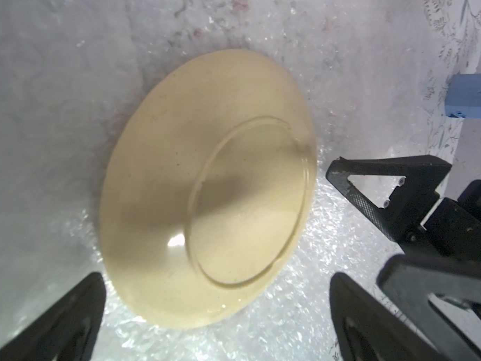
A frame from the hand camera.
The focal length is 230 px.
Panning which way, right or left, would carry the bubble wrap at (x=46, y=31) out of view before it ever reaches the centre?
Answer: Right.
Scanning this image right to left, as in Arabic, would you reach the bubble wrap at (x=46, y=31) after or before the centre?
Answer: After.
